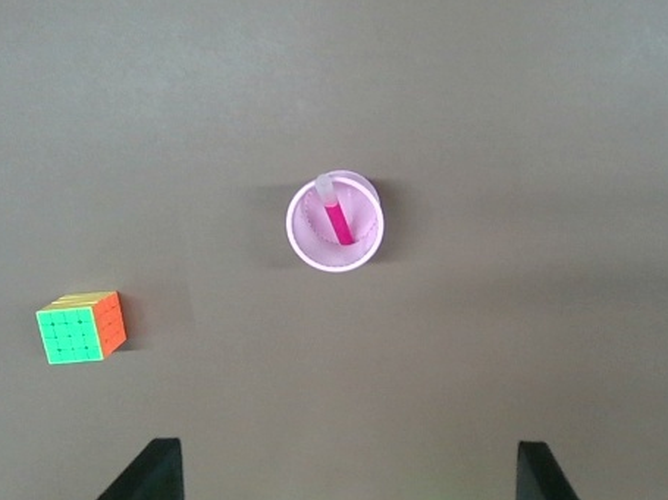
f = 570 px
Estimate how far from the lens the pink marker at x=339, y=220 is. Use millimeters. 574 millimeters
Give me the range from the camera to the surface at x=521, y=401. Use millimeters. 657 millimeters
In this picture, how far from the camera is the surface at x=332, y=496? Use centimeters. 70.6 centimeters
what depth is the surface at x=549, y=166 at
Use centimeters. 59.6 centimeters
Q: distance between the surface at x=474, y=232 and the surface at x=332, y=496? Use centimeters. 37.4 centimeters
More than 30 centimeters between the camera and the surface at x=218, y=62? yes
